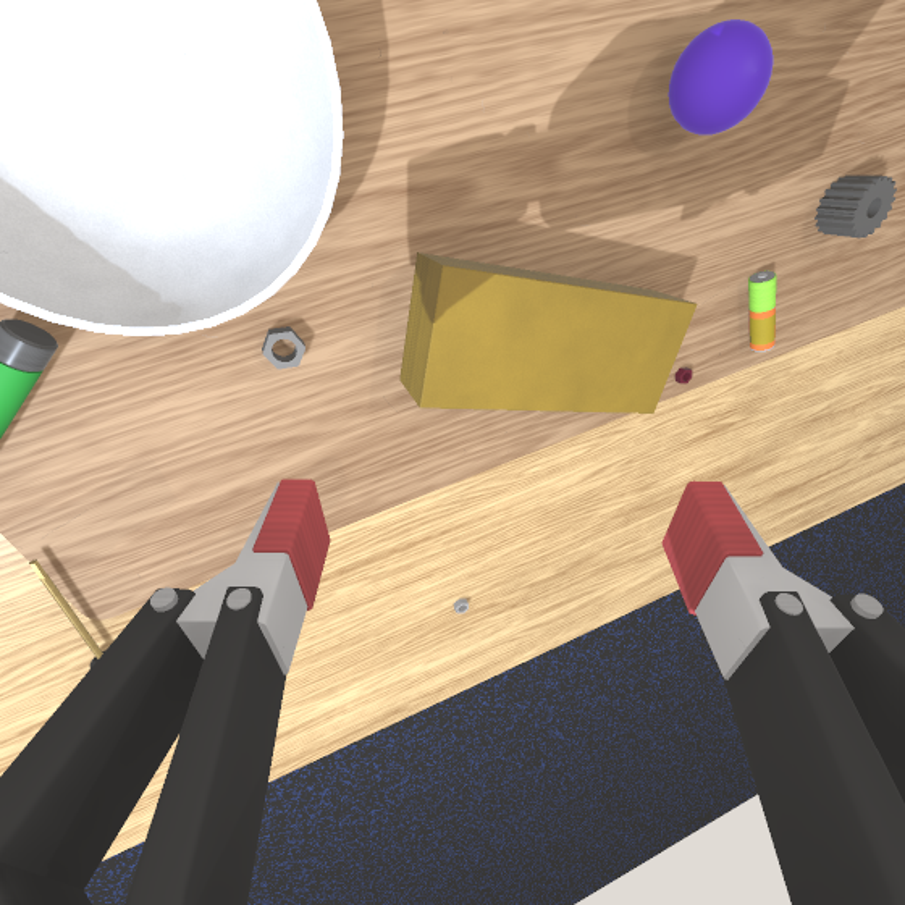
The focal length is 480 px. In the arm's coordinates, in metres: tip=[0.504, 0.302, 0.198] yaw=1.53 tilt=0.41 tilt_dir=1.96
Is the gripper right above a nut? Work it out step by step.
Nut: at (283, 359)
Going straight down, the gripper lands at: (381, 354)
Gap right in the picture ≈ -0.045 m
Gap up in the picture ≈ 0.005 m
Picture right, in the arm's axes = (cos(yaw), sin(yaw)) = (cos(1.53), sin(1.53)) = (0.041, 0.999)
Picture up, in the arm's axes = (-sin(yaw), cos(yaw)) = (-0.999, 0.041)
Move = gap right · picture right + gap up · picture up = -0.045 · (0.041, 0.999) + 0.005 · (-0.999, 0.041) = (-0.007, -0.045) m
New position = tip + move = (0.504, 0.302) + (-0.007, -0.045) = (0.497, 0.257) m
Distance to move = √((-0.007)² + (-0.045)²) = 0.046 m
Lined up (within 0.02 m)? 0.046 ≥ 0.02, so no
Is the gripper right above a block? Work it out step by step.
Block: at (537, 340)
Going straight down, the gripper lands at: (381, 354)
Gap right in the picture ≈ 0.067 m
Gap up in the picture ≈ 0.010 m
Picture right, in the arm's axes = (cos(yaw), sin(yaw)) = (cos(1.53), sin(1.53)) = (0.041, 0.999)
Picture up, in the arm's axes = (-sin(yaw), cos(yaw)) = (-0.999, 0.041)
Move = gap right · picture right + gap up · picture up = 0.067 · (0.041, 0.999) + 0.010 · (-0.999, 0.041) = (-0.007, 0.067) m
New position = tip + move = (0.504, 0.302) + (-0.007, 0.067) = (0.497, 0.369) m
Distance to move = √((-0.007)² + 0.067²) = 0.067 m
Lined up (within 0.02 m)? 0.067 ≥ 0.02, so no
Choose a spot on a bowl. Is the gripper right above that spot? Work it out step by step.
Bowl: at (162, 157)
Going straight down, the gripper lands at: (381, 354)
Gap right in the picture ≈ -0.072 m
Gap up in the picture ≈ 0.083 m
Picture right, in the arm's axes = (cos(yaw), sin(yaw)) = (cos(1.53), sin(1.53)) = (0.041, 0.999)
Picture up, in the arm's axes = (-sin(yaw), cos(yaw)) = (-0.999, 0.041)
Move = gap right · picture right + gap up · picture up = -0.072 · (0.041, 0.999) + 0.083 · (-0.999, 0.041) = (-0.086, -0.069) m
New position = tip + move = (0.504, 0.302) + (-0.086, -0.069) = (0.418, 0.233) m
Distance to move = √((-0.086)² + (-0.069)²) = 0.110 m
Lined up (within 0.02 m)? 0.110 ≥ 0.02, so no
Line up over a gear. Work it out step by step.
Gear: at (855, 206)
Going straight down, the gripper lands at: (381, 354)
Gap right in the picture ≈ 0.274 m
Gap up in the picture ≈ 0.059 m
Picture right, in the arm's axes = (cos(yaw), sin(yaw)) = (cos(1.53), sin(1.53)) = (0.041, 0.999)
Picture up, in the arm's axes = (-sin(yaw), cos(yaw)) = (-0.999, 0.041)
Move = gap right · picture right + gap up · picture up = 0.274 · (0.041, 0.999) + 0.059 · (-0.999, 0.041) = (-0.048, 0.276) m
New position = tip + move = (0.504, 0.302) + (-0.048, 0.276) = (0.456, 0.578) m
Distance to move = √((-0.048)² + 0.276²) = 0.280 m
Already lined up (within 0.02 m)? 0.280 ≥ 0.02, so no
